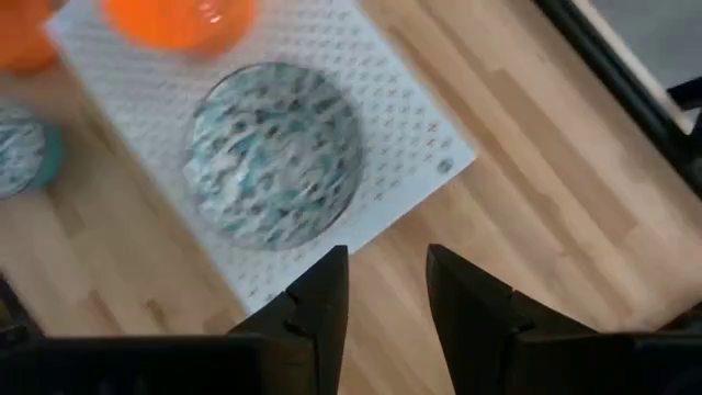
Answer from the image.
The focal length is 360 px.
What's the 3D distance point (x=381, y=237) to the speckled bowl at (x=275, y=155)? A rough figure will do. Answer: 18 cm
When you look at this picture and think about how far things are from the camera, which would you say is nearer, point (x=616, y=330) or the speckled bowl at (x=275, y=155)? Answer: The speckled bowl at (x=275, y=155)
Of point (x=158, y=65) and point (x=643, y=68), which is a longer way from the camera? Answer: Point (x=643, y=68)
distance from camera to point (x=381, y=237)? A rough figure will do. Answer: 41 cm
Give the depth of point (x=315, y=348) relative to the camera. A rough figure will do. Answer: 6 cm
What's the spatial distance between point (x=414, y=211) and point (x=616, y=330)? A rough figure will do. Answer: 26 cm
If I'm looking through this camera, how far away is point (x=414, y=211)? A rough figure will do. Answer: 41 cm
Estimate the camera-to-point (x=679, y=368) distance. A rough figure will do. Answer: 3 cm
